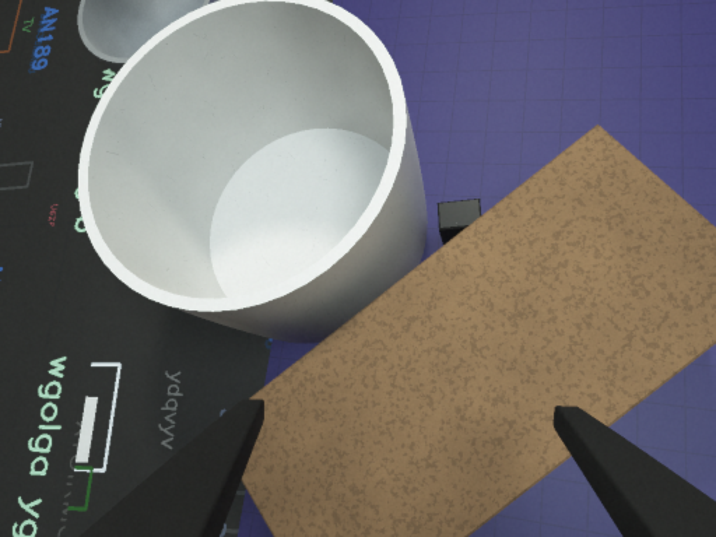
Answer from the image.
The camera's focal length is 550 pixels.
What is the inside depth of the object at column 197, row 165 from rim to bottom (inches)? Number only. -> 3.9
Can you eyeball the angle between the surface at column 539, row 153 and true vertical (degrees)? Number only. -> 90
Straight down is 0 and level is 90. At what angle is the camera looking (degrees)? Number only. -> 21
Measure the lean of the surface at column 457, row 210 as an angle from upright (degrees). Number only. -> 90
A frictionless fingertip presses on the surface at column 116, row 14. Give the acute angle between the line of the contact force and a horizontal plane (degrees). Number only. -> 3
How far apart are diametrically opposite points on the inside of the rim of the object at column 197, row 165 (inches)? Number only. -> 5.2
